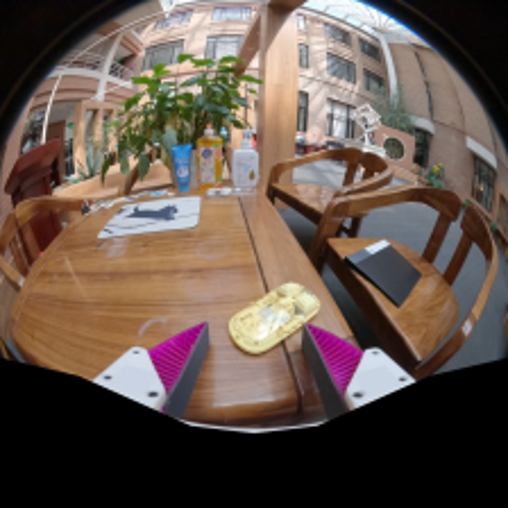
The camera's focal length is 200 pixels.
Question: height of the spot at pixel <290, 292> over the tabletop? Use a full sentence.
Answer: Relative to the tabletop, the height of the spot at pixel <290, 292> is 2.1 centimeters.

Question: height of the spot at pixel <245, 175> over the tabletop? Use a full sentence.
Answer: The spot at pixel <245, 175> is 4.5 centimeters above the tabletop.

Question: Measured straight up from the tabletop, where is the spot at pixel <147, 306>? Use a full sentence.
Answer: Relative to the tabletop, the height of the spot at pixel <147, 306> is 0.0 centimeters.

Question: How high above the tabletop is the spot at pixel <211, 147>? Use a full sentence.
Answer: The spot at pixel <211, 147> is 14.1 centimeters above the tabletop.

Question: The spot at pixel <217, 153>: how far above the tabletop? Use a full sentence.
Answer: Relative to the tabletop, the height of the spot at pixel <217, 153> is 12.1 centimeters.

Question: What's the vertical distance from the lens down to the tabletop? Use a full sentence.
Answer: The lens's height over the tabletop is 18.7 centimeters.

